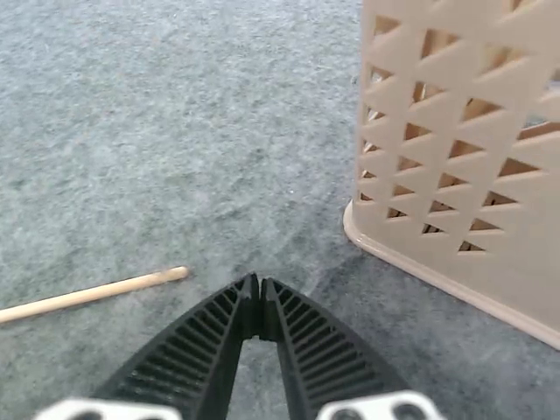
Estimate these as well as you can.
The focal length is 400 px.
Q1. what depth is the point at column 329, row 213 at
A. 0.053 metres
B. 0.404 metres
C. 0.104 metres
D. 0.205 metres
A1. D

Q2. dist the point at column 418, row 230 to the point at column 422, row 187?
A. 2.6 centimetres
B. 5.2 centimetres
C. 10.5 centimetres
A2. A

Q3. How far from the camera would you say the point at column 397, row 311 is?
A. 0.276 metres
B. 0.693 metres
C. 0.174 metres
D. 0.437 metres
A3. C

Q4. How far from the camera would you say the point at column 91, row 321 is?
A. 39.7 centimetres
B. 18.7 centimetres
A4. B

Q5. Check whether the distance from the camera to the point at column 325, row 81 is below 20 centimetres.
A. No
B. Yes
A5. A

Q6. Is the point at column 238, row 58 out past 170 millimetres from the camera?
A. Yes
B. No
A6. A

